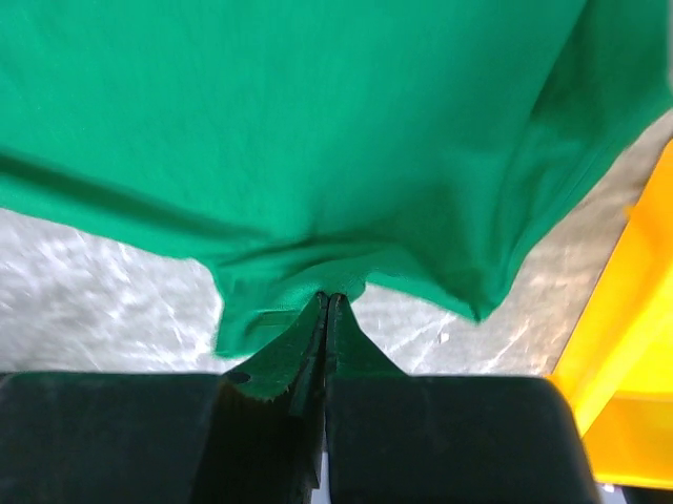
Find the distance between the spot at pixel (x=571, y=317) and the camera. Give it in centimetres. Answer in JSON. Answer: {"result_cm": 27}
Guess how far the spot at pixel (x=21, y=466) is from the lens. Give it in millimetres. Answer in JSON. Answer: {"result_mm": 30}
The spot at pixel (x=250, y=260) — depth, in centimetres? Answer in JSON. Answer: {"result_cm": 27}
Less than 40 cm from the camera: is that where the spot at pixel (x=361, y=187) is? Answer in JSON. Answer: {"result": true}
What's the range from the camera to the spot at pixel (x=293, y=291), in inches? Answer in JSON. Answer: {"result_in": 11}
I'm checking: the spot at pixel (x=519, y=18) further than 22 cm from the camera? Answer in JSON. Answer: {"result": false}
